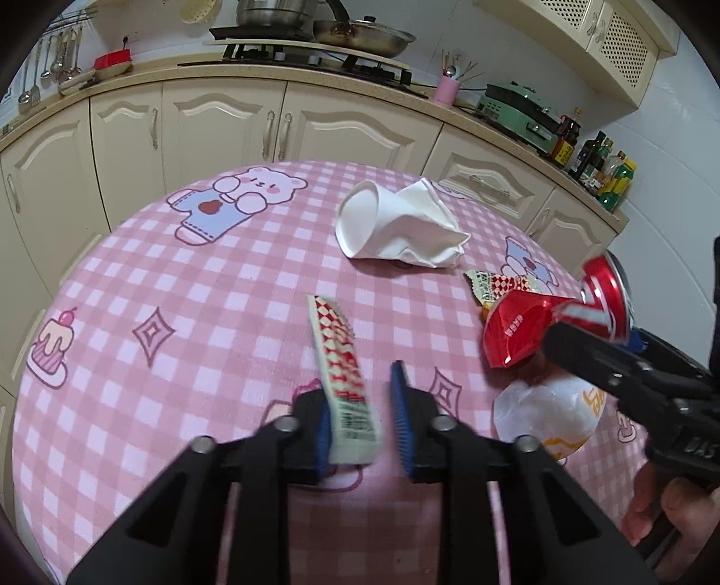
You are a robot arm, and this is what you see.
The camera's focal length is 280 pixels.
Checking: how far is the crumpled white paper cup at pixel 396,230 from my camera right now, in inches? 6.6
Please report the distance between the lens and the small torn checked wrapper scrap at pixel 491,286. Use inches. 8.3
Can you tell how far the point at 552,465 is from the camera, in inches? 2.1
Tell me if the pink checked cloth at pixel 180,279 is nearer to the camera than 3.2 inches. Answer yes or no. No.
